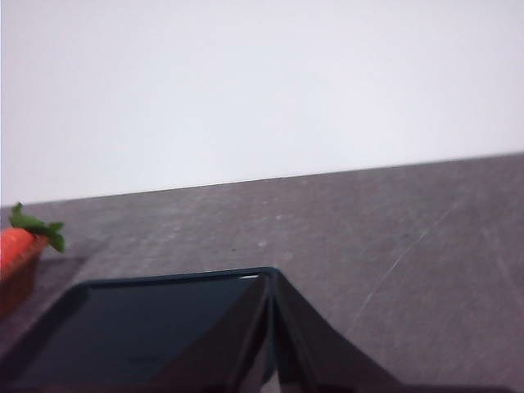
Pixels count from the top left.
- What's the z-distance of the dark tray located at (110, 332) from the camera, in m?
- 0.373 m
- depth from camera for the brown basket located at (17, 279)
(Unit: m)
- 0.430 m
